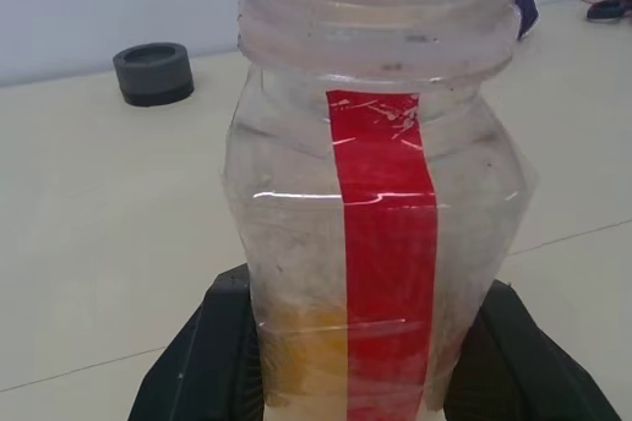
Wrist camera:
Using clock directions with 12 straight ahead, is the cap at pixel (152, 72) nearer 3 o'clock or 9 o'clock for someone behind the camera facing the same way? 9 o'clock
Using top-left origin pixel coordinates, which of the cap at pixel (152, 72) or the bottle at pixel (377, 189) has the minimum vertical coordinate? the cap
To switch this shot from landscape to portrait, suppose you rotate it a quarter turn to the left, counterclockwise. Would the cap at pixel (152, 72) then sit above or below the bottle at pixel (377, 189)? below
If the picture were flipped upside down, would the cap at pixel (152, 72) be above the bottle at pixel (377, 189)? no
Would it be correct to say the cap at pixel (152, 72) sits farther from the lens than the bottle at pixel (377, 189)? yes
